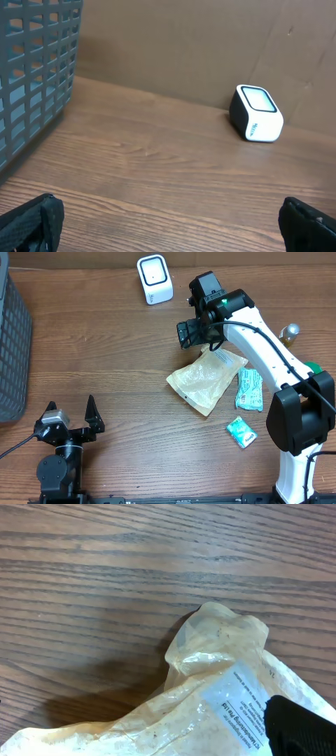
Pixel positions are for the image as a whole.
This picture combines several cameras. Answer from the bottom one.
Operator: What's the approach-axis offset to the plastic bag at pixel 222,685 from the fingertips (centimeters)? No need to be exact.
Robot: Looks like 5 cm.
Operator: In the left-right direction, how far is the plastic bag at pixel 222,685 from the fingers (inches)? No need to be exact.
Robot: My estimate is 2 in to the right.
